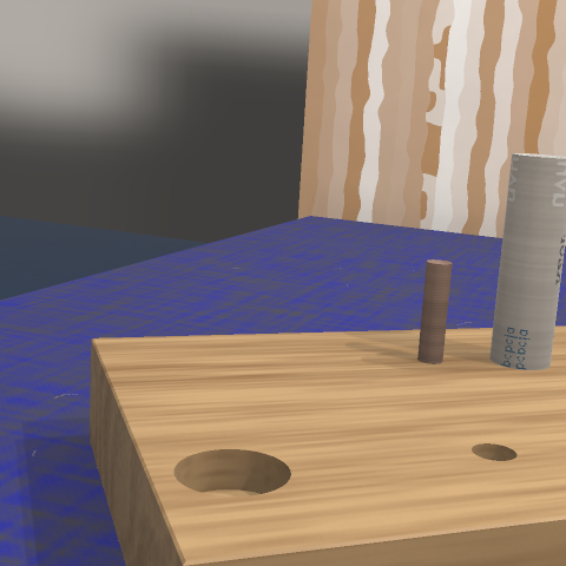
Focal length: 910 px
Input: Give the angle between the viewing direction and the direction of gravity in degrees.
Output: 78 deg.
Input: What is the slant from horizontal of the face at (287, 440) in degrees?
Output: 0 deg.
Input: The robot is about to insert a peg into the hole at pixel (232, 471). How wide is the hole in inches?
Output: 0.9 inches.
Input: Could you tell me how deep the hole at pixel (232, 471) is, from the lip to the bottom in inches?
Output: 0.4 inches.
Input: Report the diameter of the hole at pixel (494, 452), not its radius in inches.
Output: 0.4 inches.
